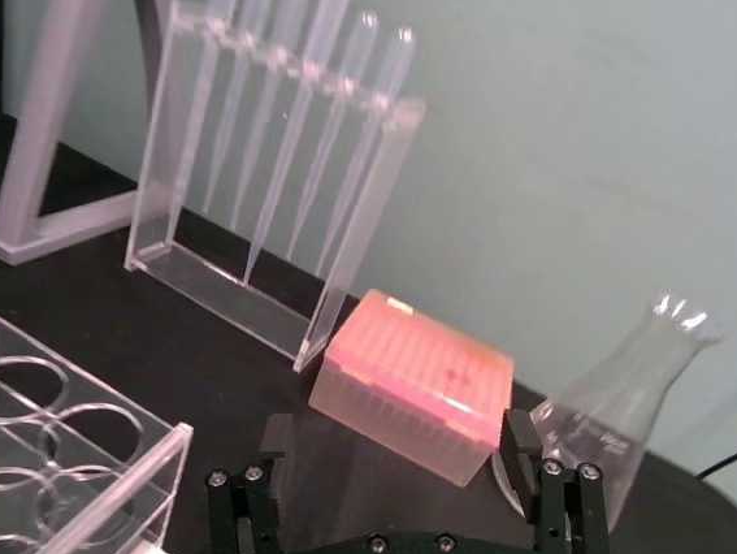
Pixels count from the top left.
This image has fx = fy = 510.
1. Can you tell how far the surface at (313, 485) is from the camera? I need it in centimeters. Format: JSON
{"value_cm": 29.0}
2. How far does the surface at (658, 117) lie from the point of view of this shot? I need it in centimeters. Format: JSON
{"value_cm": 61.0}
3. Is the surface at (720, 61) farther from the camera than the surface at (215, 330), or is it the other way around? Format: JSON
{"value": "surface at (720, 61)"}
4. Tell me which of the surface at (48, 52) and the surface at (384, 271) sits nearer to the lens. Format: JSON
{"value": "surface at (48, 52)"}
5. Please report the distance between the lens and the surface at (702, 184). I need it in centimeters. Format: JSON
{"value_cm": 62.9}
